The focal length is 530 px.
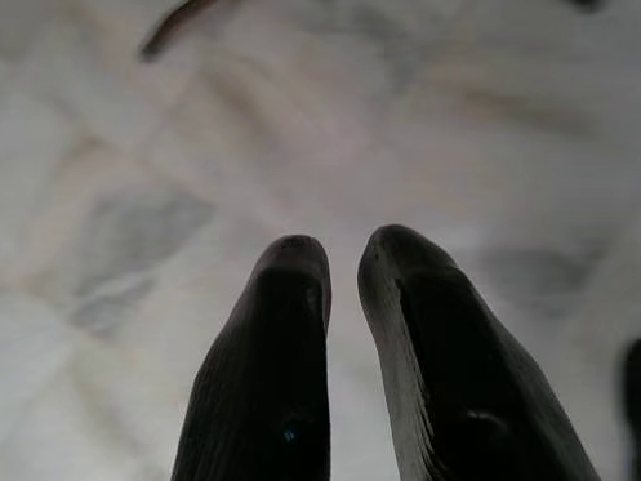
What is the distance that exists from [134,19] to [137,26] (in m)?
0.012

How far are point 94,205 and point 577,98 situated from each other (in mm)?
769

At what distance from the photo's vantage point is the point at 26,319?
2.615ft

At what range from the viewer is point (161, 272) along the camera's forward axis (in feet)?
2.544

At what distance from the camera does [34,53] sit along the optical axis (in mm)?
835

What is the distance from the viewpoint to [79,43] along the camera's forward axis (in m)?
0.825

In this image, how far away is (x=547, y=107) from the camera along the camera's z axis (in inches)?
32.06

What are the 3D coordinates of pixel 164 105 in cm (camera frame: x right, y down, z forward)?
(-24.2, -21.0, 80.0)

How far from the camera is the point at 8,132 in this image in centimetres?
82.8

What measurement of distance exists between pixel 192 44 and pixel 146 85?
98mm

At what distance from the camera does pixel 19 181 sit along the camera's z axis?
0.817 meters

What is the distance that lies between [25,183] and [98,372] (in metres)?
0.321

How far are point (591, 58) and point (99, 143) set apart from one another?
0.785 meters

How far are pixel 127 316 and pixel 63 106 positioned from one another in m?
0.353

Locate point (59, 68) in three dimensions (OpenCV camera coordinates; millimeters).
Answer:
(-423, -278, 825)

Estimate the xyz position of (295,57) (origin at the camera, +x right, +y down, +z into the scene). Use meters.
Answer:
(-0.038, -0.283, 0.797)

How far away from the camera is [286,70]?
79.6 centimetres

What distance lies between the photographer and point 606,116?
819 millimetres
